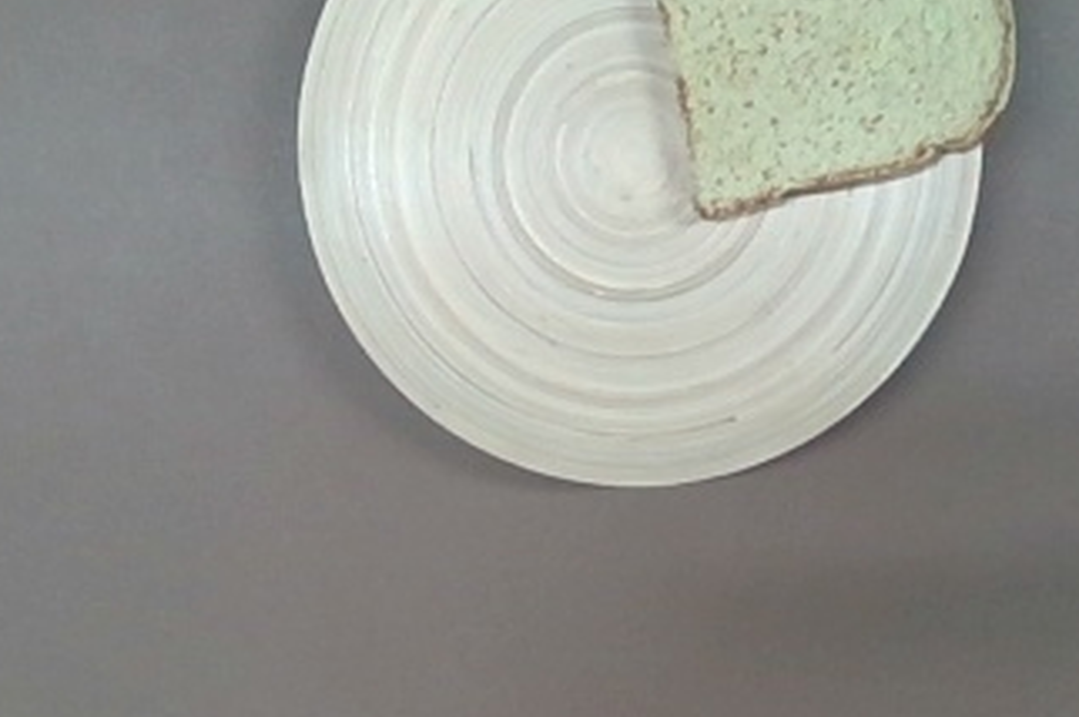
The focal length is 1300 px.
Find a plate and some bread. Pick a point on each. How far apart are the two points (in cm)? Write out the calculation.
Plate: pixel (521, 263), depth: about 60.7 cm
Bread: pixel (842, 45), depth: about 55.3 cm
Offset in the image plane: about 16.2 cm
Depth offset = 60.7 - 55.3 = 5.4 cm
Distance = sqrt(offset in the image plane^2 + depth offset^2) = sqrt(16.2^2 + 5.4^2) = 17.1 cm
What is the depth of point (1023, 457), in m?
0.627
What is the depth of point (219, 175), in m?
0.619
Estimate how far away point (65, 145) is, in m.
0.617
